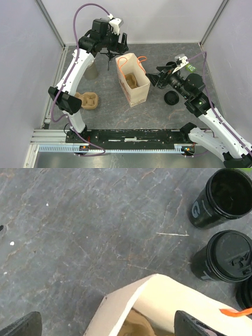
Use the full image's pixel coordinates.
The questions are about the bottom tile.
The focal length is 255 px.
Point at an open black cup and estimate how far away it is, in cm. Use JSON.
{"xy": [226, 198], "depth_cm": 48.5}
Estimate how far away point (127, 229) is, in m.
0.497
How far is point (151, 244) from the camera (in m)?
0.501
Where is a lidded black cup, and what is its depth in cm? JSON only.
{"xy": [226, 256], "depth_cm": 41.4}
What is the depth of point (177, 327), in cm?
13.6
